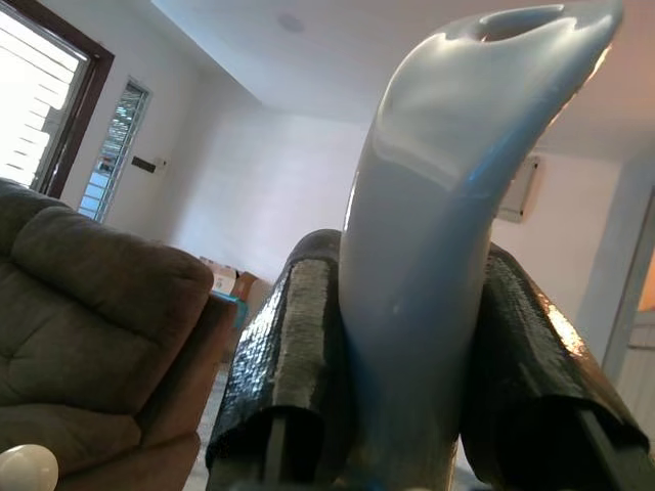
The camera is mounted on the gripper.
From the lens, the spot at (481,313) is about 65 millimetres away.
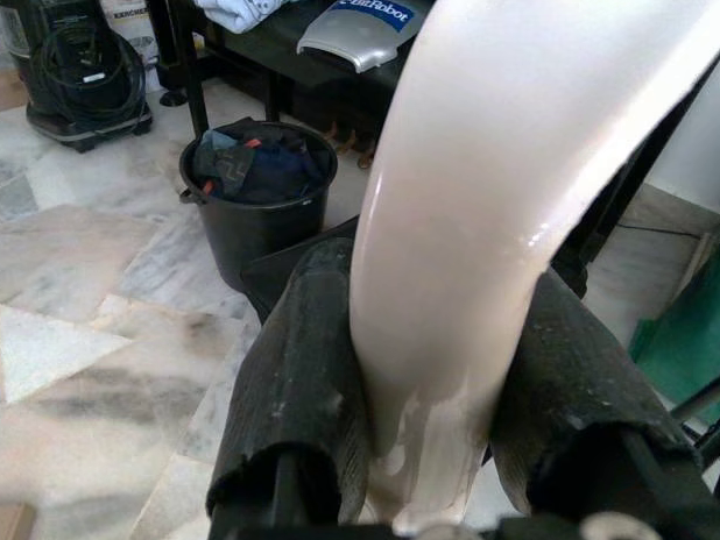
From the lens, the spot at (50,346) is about 887 millimetres away.
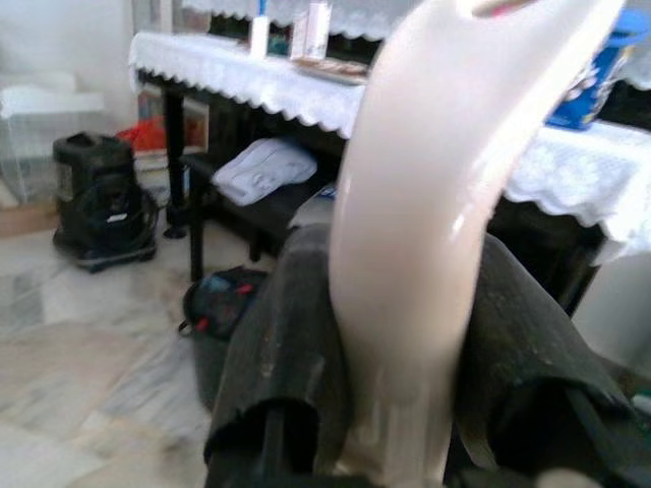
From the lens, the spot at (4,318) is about 1110 millimetres away.
